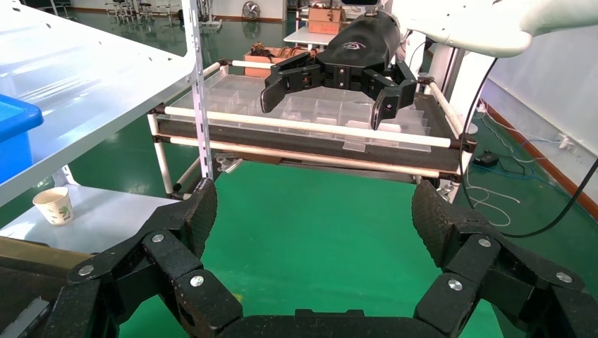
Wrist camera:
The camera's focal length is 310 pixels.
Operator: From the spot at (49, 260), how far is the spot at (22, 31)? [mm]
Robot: Straight line: 482mm.
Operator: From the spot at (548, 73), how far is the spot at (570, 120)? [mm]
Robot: Straight line: 476mm.
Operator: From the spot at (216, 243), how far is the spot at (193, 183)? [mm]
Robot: Straight line: 782mm.
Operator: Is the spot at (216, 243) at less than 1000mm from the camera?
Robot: yes
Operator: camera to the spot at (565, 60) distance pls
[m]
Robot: Roughly 2.219m from the viewpoint.
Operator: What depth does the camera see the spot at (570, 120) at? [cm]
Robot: I'd estimate 211.6cm.
